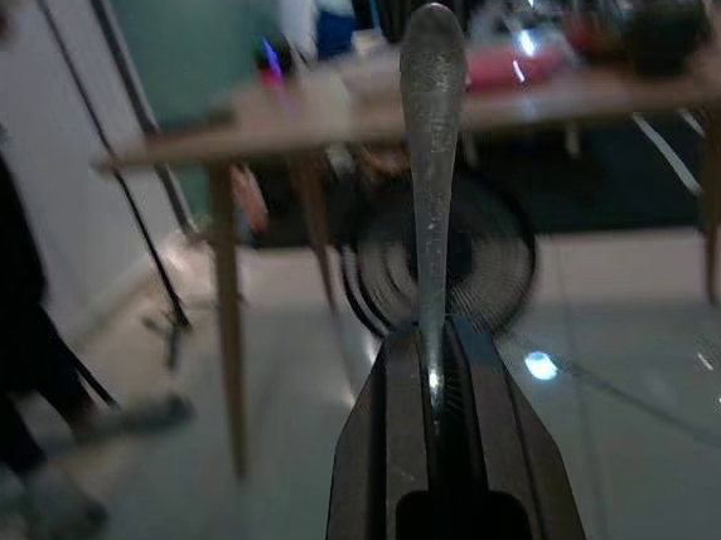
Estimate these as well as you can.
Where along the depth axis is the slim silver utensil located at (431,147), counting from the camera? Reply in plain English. Estimated at 10.6 cm.
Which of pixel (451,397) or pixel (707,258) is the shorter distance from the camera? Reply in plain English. It looks like pixel (451,397) is nearer.
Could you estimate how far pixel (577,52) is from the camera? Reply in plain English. Pixel (577,52) sits about 74.8 cm away.
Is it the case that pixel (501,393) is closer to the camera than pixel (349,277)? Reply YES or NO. YES
